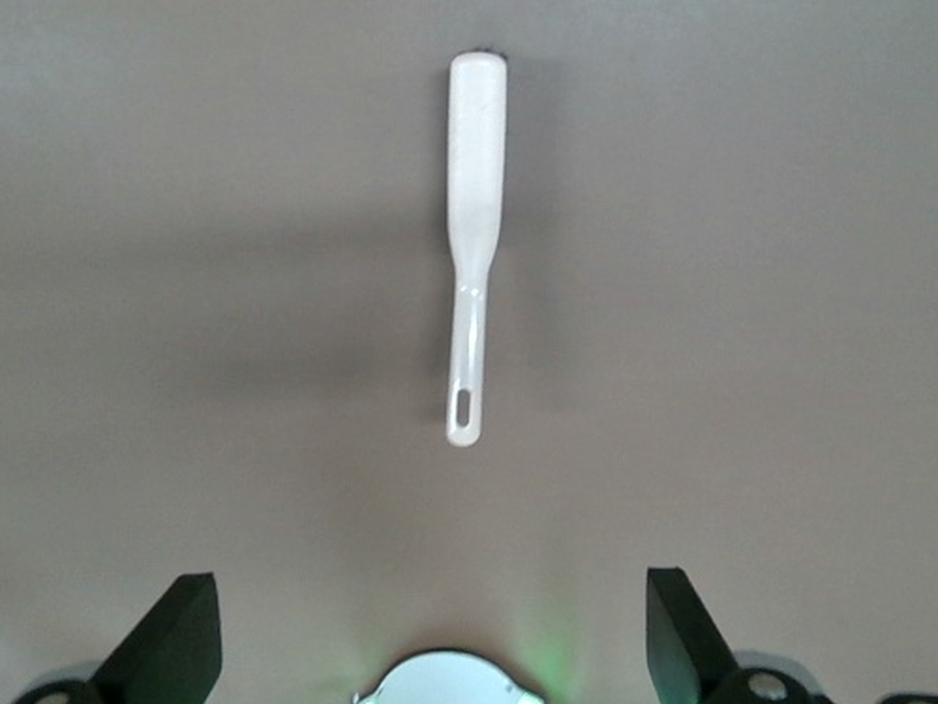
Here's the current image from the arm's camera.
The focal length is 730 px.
Distance from the fingertips to the brush seen at [471, 248]: 0.397 meters.
